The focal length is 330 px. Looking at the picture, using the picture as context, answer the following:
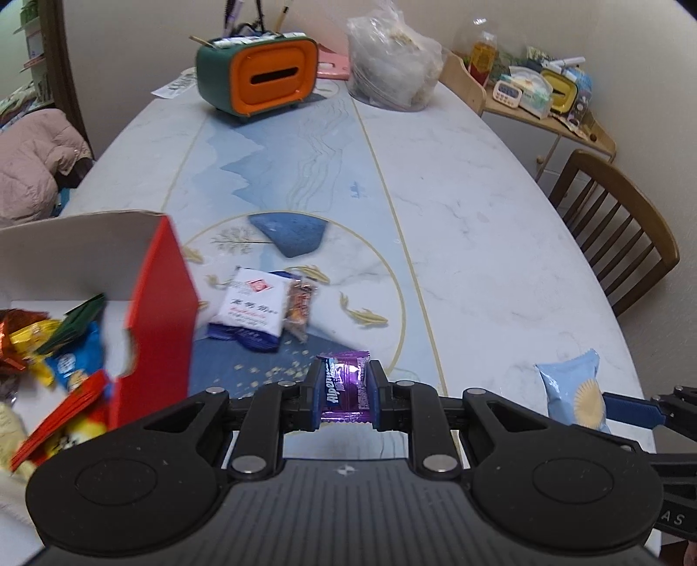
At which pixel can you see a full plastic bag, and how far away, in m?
(392,70), 0.528 m

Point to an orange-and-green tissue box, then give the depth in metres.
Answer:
[257,79], 0.444 metres

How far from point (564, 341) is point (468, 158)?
356 millimetres

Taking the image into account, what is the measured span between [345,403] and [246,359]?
0.14m

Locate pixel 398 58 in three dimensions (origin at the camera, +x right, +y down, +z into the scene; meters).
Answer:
(0.104, -0.448, 0.510)

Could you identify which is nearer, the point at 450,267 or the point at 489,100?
the point at 450,267

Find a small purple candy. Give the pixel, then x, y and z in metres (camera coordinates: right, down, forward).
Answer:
(346, 383), at (0.001, 0.042, 0.143)

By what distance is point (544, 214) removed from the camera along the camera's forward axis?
17.63 inches

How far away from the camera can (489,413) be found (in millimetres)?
79

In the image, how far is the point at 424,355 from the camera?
281 millimetres

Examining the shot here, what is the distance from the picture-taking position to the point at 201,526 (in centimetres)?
4.1

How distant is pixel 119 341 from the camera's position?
9.61 inches

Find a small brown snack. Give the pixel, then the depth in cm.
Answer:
[301,305], 28.2 cm

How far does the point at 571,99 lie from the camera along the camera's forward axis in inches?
29.34

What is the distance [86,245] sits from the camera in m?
0.21

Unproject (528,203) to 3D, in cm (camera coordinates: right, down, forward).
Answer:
(29.9, -14.2, 45.8)

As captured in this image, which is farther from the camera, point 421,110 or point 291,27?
point 291,27

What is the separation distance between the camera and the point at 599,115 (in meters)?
0.78

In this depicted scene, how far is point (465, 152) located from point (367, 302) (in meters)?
0.39

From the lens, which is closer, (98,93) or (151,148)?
(151,148)

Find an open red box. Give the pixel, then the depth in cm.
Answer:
(161, 305), 19.2 cm

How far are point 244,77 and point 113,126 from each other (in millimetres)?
837

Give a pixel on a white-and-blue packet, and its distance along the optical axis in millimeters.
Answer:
[251, 309], 268 millimeters
